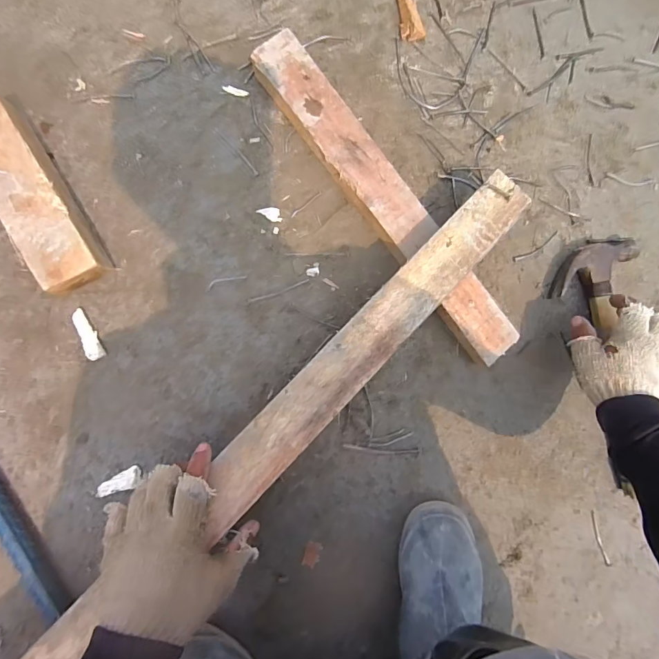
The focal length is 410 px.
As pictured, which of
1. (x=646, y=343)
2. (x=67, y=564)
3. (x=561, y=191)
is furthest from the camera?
(x=561, y=191)

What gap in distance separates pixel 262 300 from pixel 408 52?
380 millimetres

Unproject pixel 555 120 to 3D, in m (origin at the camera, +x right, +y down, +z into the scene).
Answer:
(0.311, -0.288, 0.546)

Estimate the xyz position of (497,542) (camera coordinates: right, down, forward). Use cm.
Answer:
(22.3, 28.2, 53.0)

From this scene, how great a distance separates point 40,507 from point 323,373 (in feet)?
1.201

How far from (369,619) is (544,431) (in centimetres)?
33.0

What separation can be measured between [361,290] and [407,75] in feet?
0.956

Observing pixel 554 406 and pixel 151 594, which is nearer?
pixel 151 594

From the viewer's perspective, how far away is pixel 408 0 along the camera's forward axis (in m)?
0.530

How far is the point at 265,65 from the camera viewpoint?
479 mm

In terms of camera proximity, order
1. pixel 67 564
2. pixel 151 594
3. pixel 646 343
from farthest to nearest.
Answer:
pixel 67 564 → pixel 646 343 → pixel 151 594

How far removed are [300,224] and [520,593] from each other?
56.1cm

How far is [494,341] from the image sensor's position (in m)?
0.488

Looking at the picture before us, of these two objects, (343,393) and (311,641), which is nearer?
(343,393)

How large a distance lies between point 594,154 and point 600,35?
0.558ft

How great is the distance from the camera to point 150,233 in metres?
0.506

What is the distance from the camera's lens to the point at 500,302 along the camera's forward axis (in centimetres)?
53.0

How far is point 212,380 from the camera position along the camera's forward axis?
50.5cm

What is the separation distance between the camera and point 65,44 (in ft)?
1.663

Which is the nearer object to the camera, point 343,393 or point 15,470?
point 343,393

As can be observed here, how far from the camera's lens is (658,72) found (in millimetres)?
563

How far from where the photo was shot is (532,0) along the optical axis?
0.550m

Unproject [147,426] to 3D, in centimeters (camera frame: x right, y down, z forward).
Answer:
(-21.4, 11.5, 50.0)
